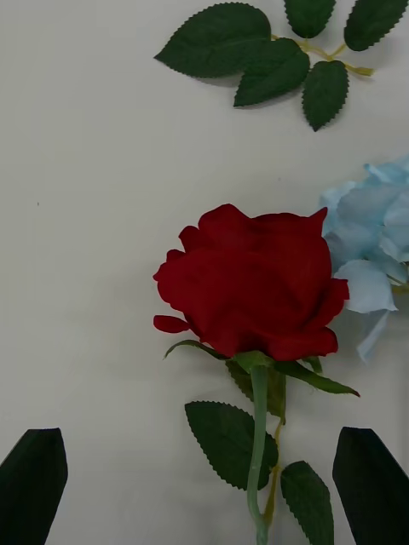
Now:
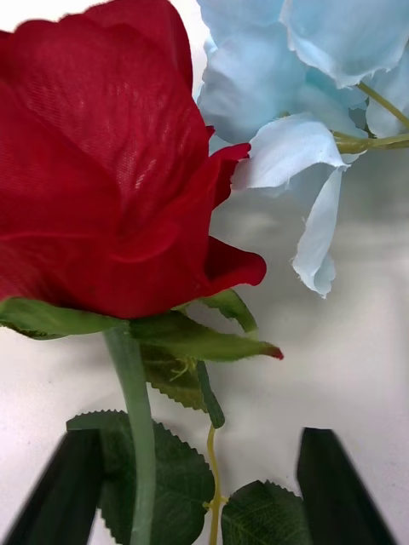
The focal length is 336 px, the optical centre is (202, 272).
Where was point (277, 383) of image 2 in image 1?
[321, 404]
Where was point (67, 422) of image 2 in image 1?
[186, 404]
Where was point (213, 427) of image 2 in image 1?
[276, 424]
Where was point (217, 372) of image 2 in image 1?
[284, 390]
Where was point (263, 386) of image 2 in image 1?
[312, 404]
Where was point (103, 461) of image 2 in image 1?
[212, 433]
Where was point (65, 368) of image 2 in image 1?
[186, 369]
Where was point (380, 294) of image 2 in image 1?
[395, 358]
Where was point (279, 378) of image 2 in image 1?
[322, 401]
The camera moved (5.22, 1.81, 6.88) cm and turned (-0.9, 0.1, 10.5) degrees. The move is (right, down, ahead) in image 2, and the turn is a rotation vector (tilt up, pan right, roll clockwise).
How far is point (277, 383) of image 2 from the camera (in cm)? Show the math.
In image 1: (321, 404)
Lens distortion: small
With the camera's turn undone = (321, 404) rotated by (0.9, -0.1, -10.5) degrees = (341, 374)
Parallax in x = 341 - 277 = 64 px
Pixels from centre = 341 - 202 = 139 px
Depth = (focal length × move right - pixels from centre × move ahead) / parallax = (336 × 5.22 - 139 × 6.88) / 64 = (1753.92 - 956.32) / 64 = 797.6 / 64 = 12.5 cm
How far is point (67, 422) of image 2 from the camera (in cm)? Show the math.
In image 1: (186, 404)
Lens distortion: small
With the camera's turn undone = (186, 404) rotated by (0.9, -0.1, -10.5) degrees = (209, 399)
Parallax in x = 209 - 67 = 142 px
Pixels from centre = 209 - 202 = 7 px
Depth = (focal length × move right - pixels from centre × move ahead) / parallax = (336 × 5.22 - 7 × 6.88) / 142 = (1753.92 - 48.16) / 142 = 1705.76 / 142 = 12.0 cm
